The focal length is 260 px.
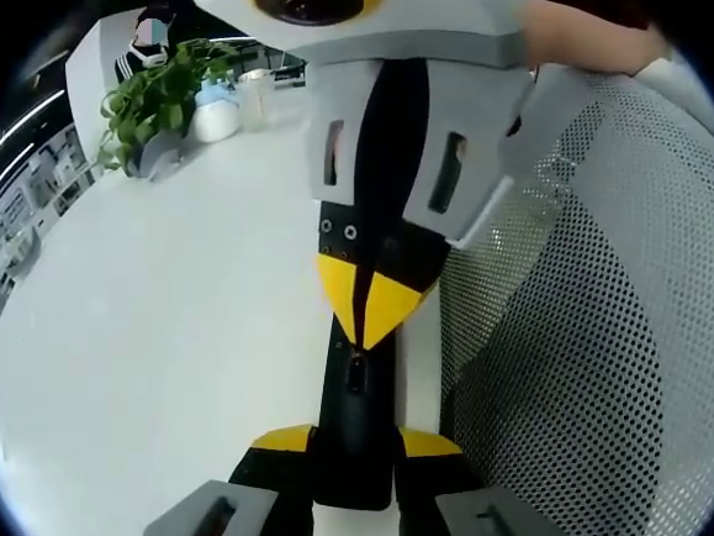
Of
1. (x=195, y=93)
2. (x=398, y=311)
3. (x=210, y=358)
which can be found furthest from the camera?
(x=195, y=93)

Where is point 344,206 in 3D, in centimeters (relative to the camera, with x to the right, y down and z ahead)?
(-0.5, -2.6, 10.8)

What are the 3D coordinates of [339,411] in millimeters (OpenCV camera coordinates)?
(-9, 76, 123)

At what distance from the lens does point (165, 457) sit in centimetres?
10.1

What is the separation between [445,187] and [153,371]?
0.223 m

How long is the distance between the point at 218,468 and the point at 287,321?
0.374 ft

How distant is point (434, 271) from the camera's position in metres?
0.098

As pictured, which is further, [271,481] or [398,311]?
[398,311]

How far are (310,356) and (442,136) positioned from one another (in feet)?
0.478

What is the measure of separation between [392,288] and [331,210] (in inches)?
1.70

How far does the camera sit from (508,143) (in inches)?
2.42

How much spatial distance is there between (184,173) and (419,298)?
19.40 inches

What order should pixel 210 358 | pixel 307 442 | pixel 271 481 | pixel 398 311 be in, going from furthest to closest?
pixel 210 358 → pixel 398 311 → pixel 307 442 → pixel 271 481

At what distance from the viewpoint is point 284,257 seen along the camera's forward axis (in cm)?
22.2

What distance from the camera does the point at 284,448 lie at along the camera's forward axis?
0.074 m

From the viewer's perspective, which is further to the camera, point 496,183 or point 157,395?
point 157,395

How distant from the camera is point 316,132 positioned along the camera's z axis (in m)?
0.102

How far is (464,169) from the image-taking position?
73 mm

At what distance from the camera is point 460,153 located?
7.5cm

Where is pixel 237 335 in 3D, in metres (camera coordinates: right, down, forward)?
(-0.087, 0.047, 0.170)

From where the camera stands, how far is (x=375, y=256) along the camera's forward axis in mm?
110

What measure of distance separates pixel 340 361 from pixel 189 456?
4.80 inches

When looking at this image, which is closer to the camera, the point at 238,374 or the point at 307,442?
the point at 307,442
